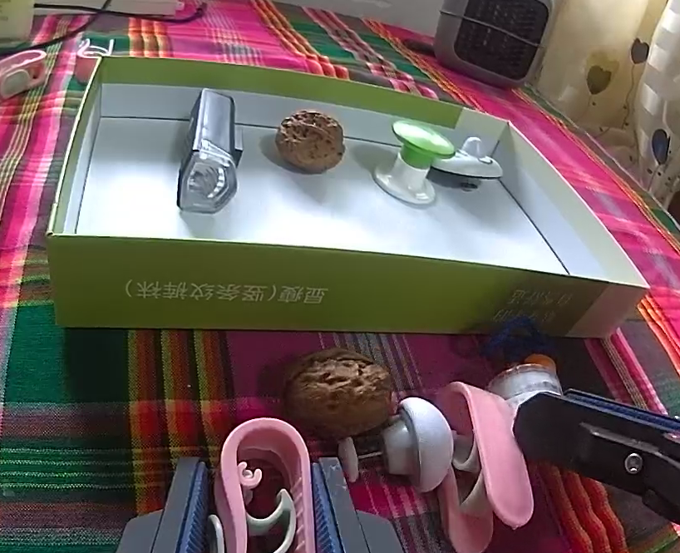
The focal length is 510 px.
(1) For the log: distance between the pink clip seen at (267, 503) and the green-topped knob seen at (416, 157)?
Options: 183 mm | 272 mm | 402 mm | 595 mm
Solution: 183 mm
(2) For the log: distance between the flashlight seen at (209, 164) and the green box lid seen at (307, 295)?
Options: 67 mm | 26 mm | 42 mm | 106 mm
Solution: 67 mm
(3) For the log: distance between the walnut seen at (337, 392) and point (56, 50)?
Options: 1197 mm | 2316 mm | 320 mm | 619 mm
Solution: 320 mm
(4) For the log: distance between point (194, 204) and point (87, 155)?
Options: 54 mm | 38 mm | 27 mm
Solution: 54 mm
